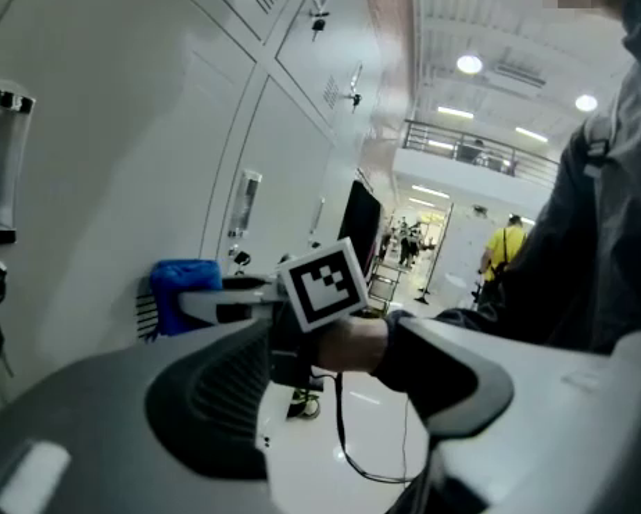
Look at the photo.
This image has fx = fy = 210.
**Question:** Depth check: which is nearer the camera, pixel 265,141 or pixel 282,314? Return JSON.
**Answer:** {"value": "pixel 282,314"}

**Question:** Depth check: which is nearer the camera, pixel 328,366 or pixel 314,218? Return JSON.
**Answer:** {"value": "pixel 328,366"}

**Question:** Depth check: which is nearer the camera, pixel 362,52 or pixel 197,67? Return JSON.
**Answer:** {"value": "pixel 197,67"}

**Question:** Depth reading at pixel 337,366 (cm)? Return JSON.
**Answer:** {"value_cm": 21.8}

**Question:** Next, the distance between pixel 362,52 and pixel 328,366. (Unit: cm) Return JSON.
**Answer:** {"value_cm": 74.9}

